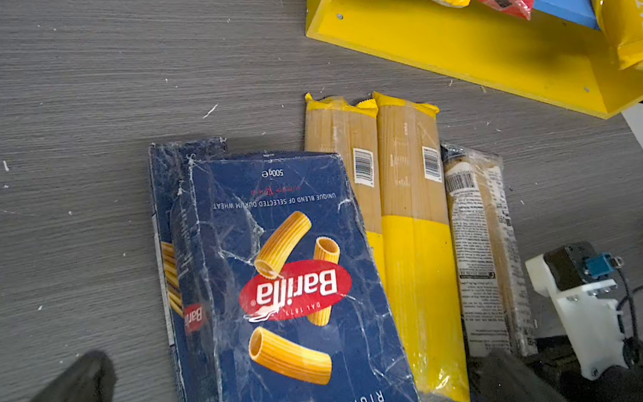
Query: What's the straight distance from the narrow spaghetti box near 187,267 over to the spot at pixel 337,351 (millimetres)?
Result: It's about 120 mm.
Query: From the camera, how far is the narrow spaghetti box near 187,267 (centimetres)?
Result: 26.6 cm or so.
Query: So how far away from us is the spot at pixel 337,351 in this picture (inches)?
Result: It's roughly 11.2 in from the lens.
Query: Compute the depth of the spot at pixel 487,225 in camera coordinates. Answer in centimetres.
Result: 45.0 cm.
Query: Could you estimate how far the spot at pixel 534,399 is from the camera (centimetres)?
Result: About 8.2 cm from the camera.
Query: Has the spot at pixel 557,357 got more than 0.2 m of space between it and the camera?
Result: Yes
